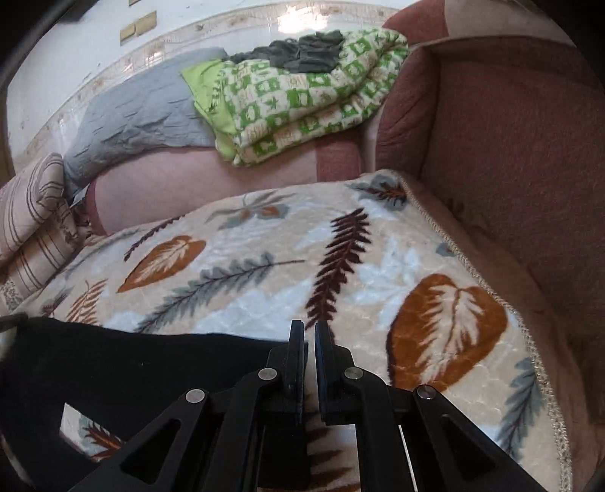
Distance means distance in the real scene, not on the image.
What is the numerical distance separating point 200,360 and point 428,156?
0.595m

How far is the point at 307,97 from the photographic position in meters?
0.338

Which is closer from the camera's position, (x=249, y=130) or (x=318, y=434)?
(x=318, y=434)

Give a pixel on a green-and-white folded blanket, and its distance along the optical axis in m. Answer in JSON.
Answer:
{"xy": [303, 98], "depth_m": 0.337}

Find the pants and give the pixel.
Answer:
(114, 363)

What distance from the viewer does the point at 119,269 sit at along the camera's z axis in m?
0.321

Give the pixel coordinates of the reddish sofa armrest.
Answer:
(511, 159)

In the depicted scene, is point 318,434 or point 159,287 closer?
point 318,434

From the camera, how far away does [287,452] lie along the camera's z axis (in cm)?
12.3

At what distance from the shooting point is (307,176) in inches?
19.01

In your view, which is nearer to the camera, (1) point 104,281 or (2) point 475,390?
(2) point 475,390

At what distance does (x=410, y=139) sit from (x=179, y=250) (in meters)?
0.538

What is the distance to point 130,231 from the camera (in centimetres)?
45.3

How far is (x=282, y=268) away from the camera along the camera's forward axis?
0.908 ft

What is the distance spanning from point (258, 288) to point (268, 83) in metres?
0.361

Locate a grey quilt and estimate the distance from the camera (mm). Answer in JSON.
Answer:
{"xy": [140, 117], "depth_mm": 364}

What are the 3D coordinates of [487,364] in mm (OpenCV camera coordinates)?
(158, 84, 142)

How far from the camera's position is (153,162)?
1.447 ft

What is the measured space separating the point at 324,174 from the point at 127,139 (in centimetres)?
50.4

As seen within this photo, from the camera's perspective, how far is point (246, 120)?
34.6cm

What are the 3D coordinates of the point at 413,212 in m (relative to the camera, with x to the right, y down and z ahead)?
(0.181, -0.091, 0.350)
